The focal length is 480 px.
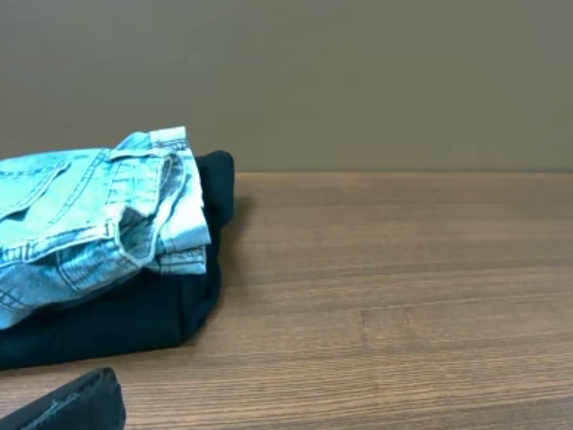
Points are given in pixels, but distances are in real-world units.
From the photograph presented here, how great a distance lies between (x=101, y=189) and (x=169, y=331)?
0.14 meters

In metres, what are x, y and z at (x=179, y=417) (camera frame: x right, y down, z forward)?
(-0.064, 0.123, 0.302)

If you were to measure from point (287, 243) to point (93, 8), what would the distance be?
0.32 meters

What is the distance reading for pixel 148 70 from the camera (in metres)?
0.57

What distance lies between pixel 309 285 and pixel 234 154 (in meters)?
0.26

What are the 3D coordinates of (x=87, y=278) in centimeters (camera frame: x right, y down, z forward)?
(-12.0, 3.9, 31.5)

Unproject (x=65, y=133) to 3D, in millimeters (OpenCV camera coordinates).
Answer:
(-254, -95, 604)

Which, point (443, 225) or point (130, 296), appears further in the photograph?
point (443, 225)

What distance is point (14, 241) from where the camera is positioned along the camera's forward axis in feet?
1.07

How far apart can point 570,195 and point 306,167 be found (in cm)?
34.7

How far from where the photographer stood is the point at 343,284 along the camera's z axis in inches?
16.45

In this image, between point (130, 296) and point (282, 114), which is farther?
point (282, 114)

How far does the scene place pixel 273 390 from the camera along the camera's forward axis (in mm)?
317

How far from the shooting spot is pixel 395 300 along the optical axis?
395mm

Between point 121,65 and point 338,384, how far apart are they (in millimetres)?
430

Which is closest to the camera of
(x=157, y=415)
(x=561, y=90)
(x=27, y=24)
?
(x=157, y=415)

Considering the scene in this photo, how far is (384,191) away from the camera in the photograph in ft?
1.90

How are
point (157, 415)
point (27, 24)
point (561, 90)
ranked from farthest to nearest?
point (561, 90)
point (27, 24)
point (157, 415)

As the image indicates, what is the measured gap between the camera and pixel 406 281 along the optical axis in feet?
1.38

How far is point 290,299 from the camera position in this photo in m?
0.40

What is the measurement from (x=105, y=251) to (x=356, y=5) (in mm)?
392

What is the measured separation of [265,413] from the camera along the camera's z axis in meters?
0.30
